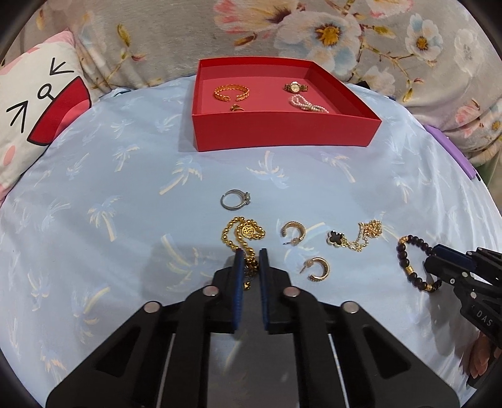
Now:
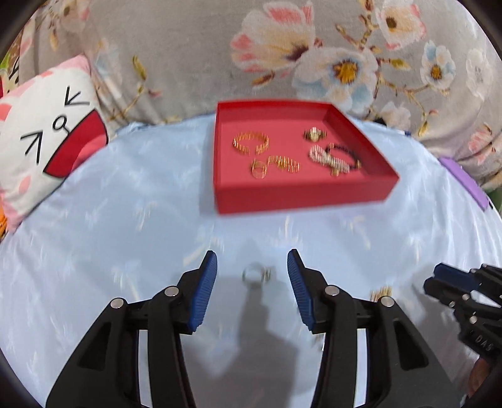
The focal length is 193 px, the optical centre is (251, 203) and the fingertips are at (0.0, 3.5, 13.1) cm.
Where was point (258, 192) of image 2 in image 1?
[236, 121]
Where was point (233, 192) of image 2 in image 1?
[211, 121]
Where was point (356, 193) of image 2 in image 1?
[338, 133]
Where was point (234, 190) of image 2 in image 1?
[212, 119]
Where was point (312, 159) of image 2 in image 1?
[293, 104]
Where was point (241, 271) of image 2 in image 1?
[219, 197]
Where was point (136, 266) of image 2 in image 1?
[113, 202]
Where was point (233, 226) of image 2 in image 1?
[211, 158]
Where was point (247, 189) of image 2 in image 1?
[225, 118]
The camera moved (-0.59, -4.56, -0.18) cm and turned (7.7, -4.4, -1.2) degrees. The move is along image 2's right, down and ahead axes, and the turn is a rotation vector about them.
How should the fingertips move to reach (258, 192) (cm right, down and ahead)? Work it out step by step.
Same point in image 1: (236, 121)
Lens distortion: too large to triangulate
Depth by eye ≈ 19.5 cm
Right of the camera = (x − centre x) × depth / focal length = (258 − 251) × 19.5 / 193 = 0.7 cm
Down from the camera = (y − centre y) × depth / focal length = (192 − 203) × 19.5 / 193 = -1.1 cm
Offset = (right, down, depth) − fingertips = (0.7, -1.1, 19.5) − (0.0, 3.5, 13.1) = (0.7, -4.6, 6.4) cm
Is that point where the fingertips would close? no
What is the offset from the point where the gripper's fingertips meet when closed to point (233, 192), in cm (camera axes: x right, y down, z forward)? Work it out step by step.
Same point in image 1: (211, 121)
Lens distortion: too large to triangulate
Depth by eye ≈ 19.1 cm
Right of the camera = (x − centre x) × depth / focal length = (233 − 251) × 19.1 / 193 = -1.8 cm
Down from the camera = (y − centre y) × depth / focal length = (192 − 203) × 19.1 / 193 = -1.1 cm
Offset = (right, down, depth) − fingertips = (-1.8, -1.1, 19.1) − (0.0, 3.5, 13.1) = (-1.8, -4.6, 6.0) cm
Is that point where the fingertips would close? no
